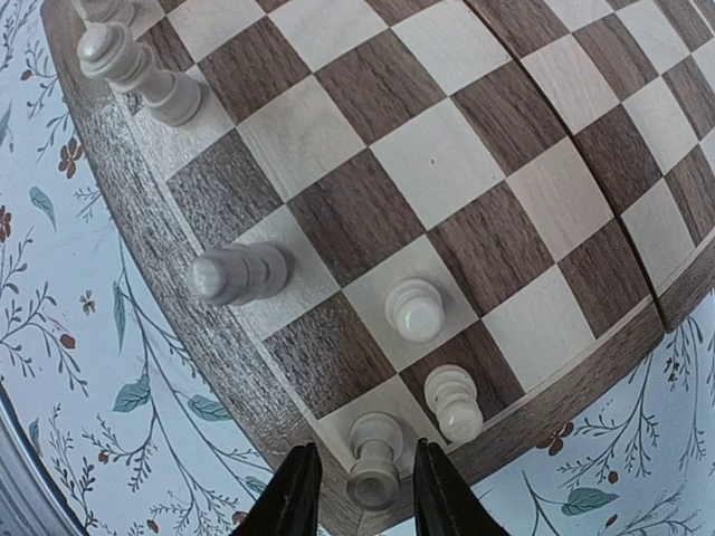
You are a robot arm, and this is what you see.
Input: For the log: distance between the surface at <296, 460> and the surface at <561, 296>? No need to be exact.
Output: 4 in
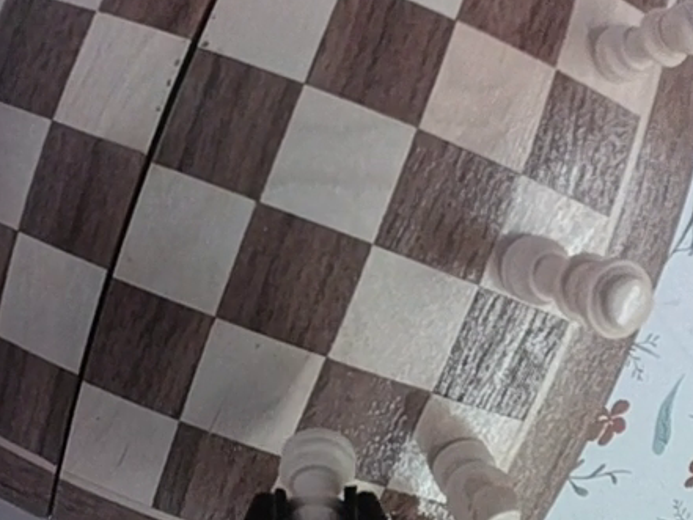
Input: For the log: distance between the surface at <630, 87> and the surface at <407, 101>? No need to be exact.
Output: 3 in
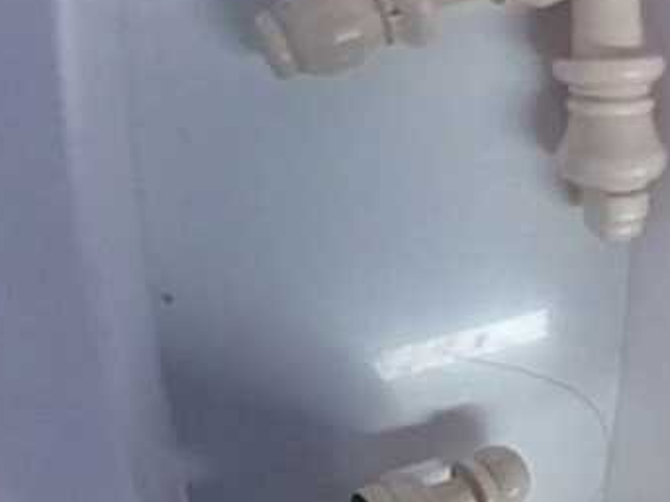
Input: For the log: distance between the surface at <667, 75> and the surface at <653, 371>? No need to be exact.
Output: 2 in
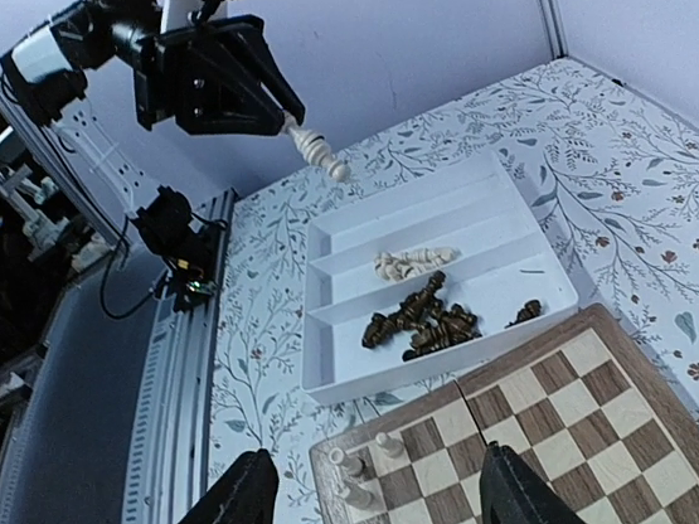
Input: For the log: distance between the surface at <67, 88> and the surface at <290, 365>? No need to be exact.
Output: 19 in
